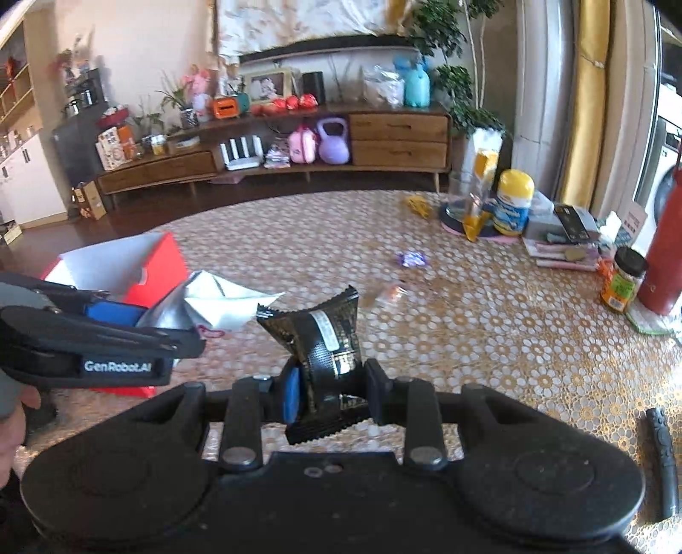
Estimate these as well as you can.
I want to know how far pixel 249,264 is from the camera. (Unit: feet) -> ~1.6 ft
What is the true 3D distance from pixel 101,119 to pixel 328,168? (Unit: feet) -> ~6.3 ft
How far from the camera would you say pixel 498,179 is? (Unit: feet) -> ~5.3 ft
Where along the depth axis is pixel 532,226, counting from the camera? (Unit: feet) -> ~1.5 ft
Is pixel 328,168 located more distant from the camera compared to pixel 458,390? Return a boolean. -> true
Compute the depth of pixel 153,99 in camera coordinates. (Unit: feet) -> ~5.8 ft
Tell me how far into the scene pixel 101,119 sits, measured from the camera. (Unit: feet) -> ~5.6 ft
